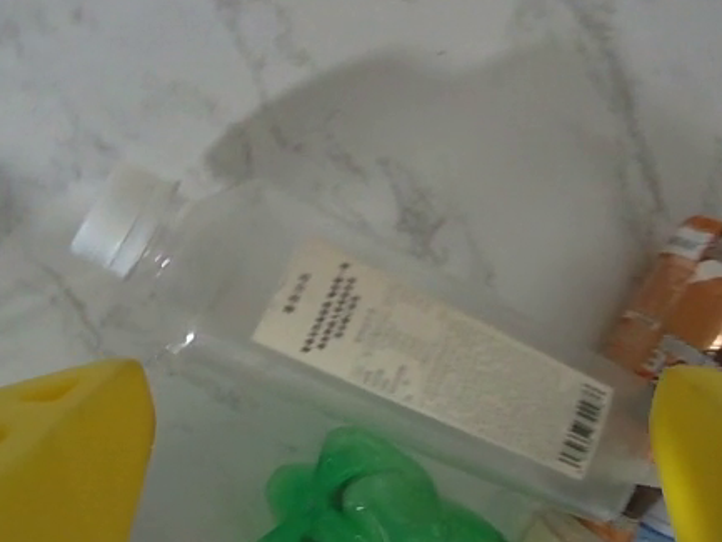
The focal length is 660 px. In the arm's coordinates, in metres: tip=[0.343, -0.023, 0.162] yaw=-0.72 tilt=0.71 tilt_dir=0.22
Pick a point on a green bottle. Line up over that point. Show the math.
Green bottle: pixel (366, 527)
Where the gripper would land: (251, 310)
Gap right in the picture ≈ 0.035 m
Gap up in the picture ≈ -0.065 m
Picture right, in the arm's axes = (cos(yaw), sin(yaw)) = (cos(-0.72), sin(-0.72)) = (0.752, -0.659)
Picture up, in the arm's axes = (-sin(yaw), cos(yaw)) = (0.659, 0.752)
Move = gap right × picture right + gap up × picture up = 0.035 × (0.752, -0.659) + (-0.065) × (0.659, 0.752) = (-0.017, -0.072) m
New position = tip + move = (0.343, -0.023) + (-0.017, -0.072) = (0.326, -0.095) m
Distance to move = √((-0.017)² + (-0.072)²) = 0.074 m
Lined up already (within 0.02 m)? 0.074 ≥ 0.02, so no
